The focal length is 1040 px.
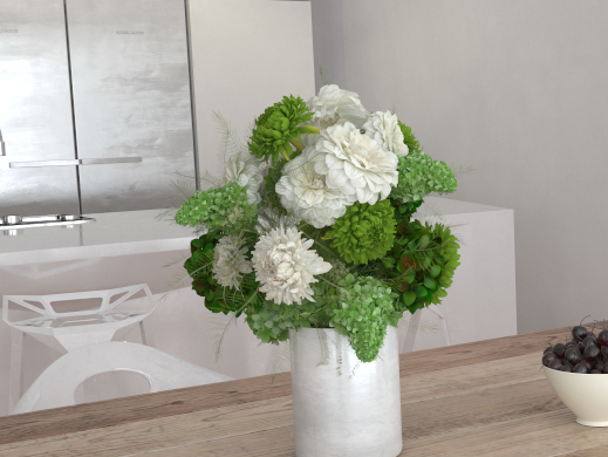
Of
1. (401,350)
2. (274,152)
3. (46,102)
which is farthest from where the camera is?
(46,102)

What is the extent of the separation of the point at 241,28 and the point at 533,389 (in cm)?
377

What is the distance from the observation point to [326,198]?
1.13 m

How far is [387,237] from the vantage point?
3.79ft

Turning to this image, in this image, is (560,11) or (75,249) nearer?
(75,249)

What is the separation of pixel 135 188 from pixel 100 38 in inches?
27.0

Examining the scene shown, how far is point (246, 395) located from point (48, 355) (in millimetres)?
1445

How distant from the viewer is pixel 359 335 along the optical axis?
1.13 m

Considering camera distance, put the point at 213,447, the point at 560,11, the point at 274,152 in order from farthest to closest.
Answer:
the point at 560,11 > the point at 213,447 > the point at 274,152

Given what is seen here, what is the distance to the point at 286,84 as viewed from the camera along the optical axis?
516 cm

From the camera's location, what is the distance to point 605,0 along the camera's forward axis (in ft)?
12.0

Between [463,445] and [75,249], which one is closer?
[463,445]

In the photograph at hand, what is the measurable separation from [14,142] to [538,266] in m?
2.31

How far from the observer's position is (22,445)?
4.57 ft

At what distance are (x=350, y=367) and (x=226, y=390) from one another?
1.63ft

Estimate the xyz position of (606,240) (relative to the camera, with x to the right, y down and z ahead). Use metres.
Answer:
(1.11, 0.04, 3.75)

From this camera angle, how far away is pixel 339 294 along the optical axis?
3.53 feet

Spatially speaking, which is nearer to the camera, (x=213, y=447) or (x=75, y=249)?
(x=213, y=447)

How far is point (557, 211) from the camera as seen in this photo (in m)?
3.99

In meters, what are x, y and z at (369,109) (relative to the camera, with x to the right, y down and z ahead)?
(0.33, -0.60, 5.27)

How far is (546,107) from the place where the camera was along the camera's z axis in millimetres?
4008

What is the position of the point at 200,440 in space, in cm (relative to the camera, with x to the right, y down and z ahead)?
(-13, 28, 137)

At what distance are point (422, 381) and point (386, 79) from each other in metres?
3.61
